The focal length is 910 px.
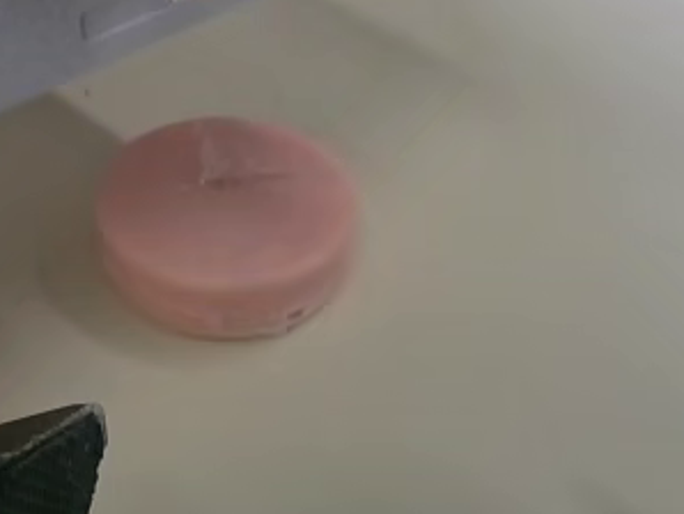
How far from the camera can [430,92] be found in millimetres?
236

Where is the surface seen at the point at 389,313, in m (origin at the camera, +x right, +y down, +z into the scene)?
(0.009, 0.012, 0.182)

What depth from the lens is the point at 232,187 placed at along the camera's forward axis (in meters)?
0.190

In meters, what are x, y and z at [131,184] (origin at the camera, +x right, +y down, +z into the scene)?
(-0.043, -0.014, 0.185)

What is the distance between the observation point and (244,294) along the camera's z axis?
172 mm

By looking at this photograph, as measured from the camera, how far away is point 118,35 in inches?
7.22

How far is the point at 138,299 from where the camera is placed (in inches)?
6.90

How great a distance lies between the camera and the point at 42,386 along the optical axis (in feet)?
0.526

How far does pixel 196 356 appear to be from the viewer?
17.0cm

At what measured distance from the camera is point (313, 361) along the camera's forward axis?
0.172m

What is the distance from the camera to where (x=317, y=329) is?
17.8cm

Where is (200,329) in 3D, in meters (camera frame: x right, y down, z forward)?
(-0.027, 0.014, 0.173)
